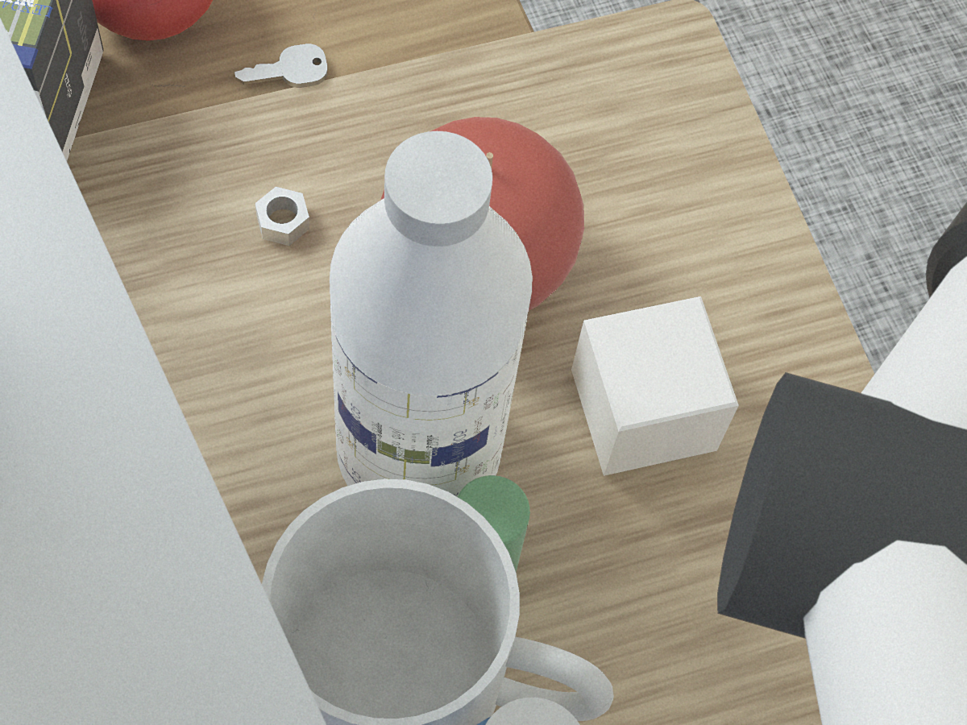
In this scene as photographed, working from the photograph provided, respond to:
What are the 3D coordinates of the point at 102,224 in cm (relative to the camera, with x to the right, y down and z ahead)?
(-15.2, -5.5, 69.4)

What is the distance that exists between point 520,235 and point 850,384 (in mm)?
152

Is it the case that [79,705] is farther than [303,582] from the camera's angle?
No

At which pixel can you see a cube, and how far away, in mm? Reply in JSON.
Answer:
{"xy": [653, 385], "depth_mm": 628}

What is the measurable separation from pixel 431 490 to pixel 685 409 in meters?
0.113

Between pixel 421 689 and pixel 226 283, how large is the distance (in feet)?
0.594

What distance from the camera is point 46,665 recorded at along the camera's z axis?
26.9 centimetres

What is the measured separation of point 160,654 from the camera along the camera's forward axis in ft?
0.887

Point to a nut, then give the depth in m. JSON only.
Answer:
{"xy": [278, 203], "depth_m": 0.697}

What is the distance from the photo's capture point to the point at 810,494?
33.4 cm

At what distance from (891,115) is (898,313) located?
0.238 metres

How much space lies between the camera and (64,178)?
305 mm

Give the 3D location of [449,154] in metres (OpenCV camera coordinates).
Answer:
(-0.010, -0.058, 0.487)

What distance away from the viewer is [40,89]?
2.139ft

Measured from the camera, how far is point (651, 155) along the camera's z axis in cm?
72.4

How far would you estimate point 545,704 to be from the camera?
48.2cm

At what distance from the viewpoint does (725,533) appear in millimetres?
654

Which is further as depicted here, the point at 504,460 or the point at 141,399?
the point at 504,460

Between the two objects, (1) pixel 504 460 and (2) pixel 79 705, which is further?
(1) pixel 504 460
